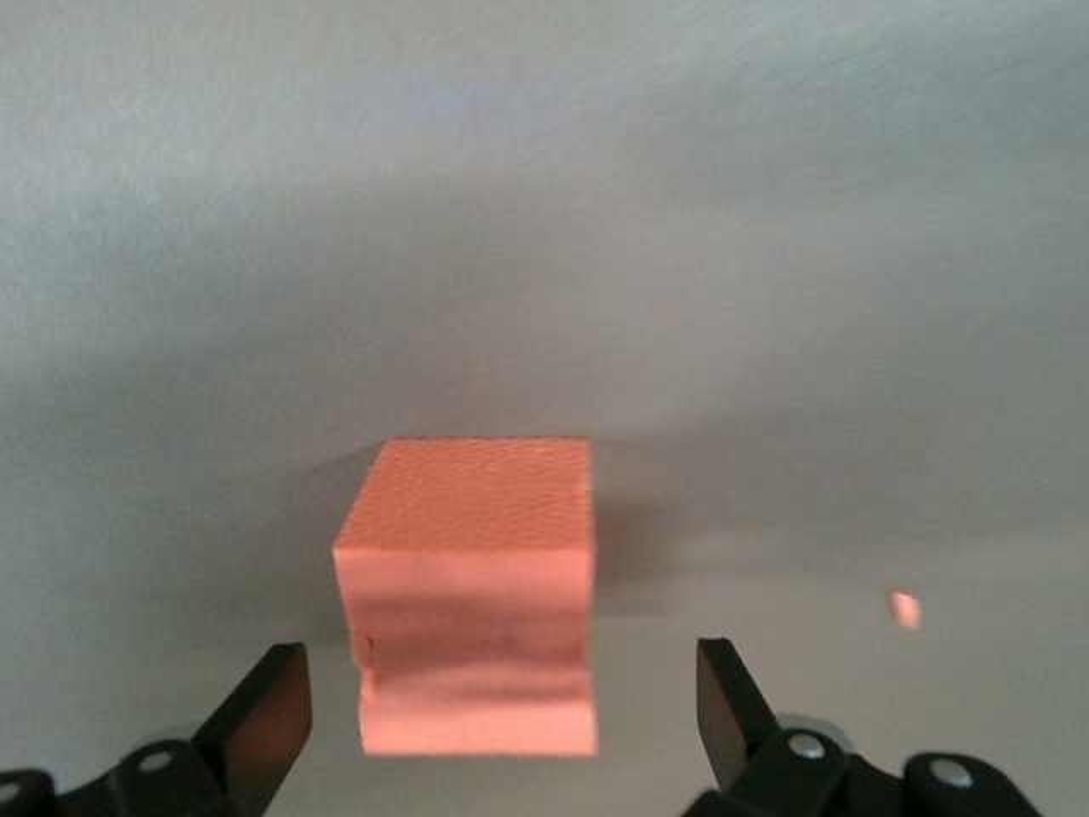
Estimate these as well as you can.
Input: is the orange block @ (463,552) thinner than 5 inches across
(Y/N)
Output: Y
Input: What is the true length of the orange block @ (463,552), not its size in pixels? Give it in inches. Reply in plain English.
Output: End to end, the orange block @ (463,552) spans about 3.1 inches.
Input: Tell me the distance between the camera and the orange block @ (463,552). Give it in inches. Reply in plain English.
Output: In this image, the depth of the orange block @ (463,552) is roughly 5.4 inches.
